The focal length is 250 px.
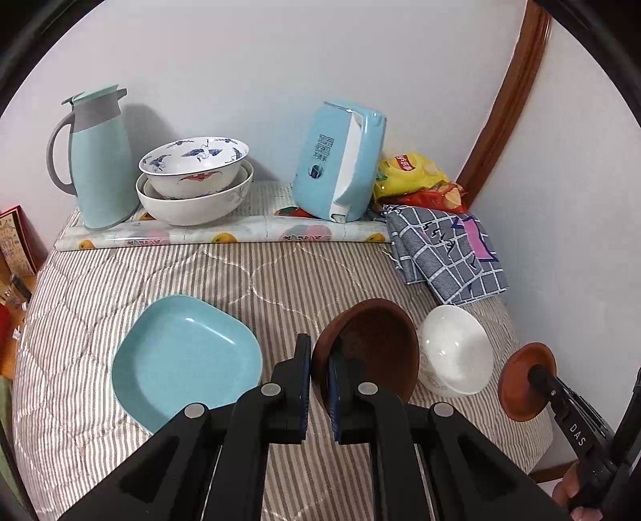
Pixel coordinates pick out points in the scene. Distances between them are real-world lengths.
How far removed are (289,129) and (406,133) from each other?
26.9 cm

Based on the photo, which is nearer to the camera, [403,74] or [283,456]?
[283,456]

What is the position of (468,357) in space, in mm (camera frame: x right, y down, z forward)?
(210, 110, 282)

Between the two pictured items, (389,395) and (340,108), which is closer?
(389,395)

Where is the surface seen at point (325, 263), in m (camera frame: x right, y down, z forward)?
(0.013, -0.023, 0.371)

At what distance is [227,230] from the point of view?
13.30 inches

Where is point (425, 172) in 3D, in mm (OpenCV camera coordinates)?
(227, -223, 445)

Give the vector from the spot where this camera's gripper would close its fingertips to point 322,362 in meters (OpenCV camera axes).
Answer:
(0.003, 0.002, -0.029)

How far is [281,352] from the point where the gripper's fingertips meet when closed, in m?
0.15

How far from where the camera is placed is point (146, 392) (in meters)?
0.19

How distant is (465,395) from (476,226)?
1.252ft

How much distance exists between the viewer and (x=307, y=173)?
380mm

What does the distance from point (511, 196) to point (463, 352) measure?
48.0 cm

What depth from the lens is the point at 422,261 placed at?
13.88 inches

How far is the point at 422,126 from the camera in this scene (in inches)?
18.08

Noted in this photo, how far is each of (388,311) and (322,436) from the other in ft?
0.58

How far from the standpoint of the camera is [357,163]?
0.979ft

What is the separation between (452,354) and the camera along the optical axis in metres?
0.30

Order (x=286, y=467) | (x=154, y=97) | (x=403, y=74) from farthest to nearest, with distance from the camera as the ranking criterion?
(x=403, y=74)
(x=154, y=97)
(x=286, y=467)

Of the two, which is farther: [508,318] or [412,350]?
[508,318]

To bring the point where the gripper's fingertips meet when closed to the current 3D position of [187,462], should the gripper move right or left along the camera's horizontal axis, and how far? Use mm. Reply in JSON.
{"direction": "left", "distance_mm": 32}

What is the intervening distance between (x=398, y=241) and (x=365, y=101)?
11.84 inches

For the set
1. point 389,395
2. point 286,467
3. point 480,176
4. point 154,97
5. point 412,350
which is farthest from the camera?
point 480,176

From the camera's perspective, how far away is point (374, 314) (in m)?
0.13

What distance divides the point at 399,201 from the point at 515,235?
34.7 cm

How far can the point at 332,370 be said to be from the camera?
0.09 m

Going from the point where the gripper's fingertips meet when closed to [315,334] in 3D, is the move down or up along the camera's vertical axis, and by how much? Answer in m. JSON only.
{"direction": "down", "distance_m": 0.033}
